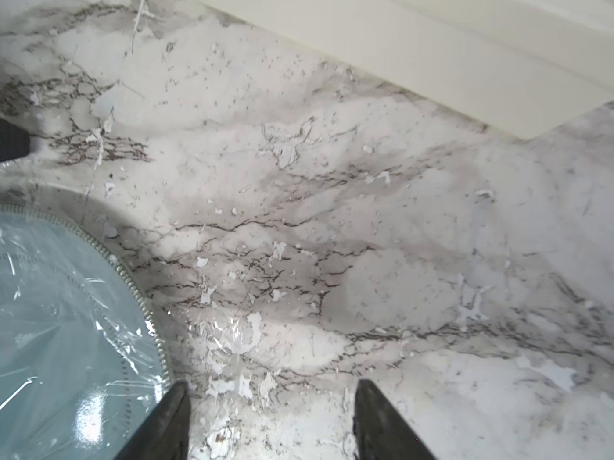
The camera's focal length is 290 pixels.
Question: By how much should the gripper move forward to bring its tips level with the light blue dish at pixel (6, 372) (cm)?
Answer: The along-axis distance from the fingertips to the light blue dish at pixel (6, 372) works out to 6.0 cm.

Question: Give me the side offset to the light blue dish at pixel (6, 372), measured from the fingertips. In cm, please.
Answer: The side-to-side move that centers the gripper on the light blue dish at pixel (6, 372) is 15.8 cm left.

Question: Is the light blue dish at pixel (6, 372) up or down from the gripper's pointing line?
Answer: For pointing at the light blue dish at pixel (6, 372), the required vertical shift in the end effector's frame is down.

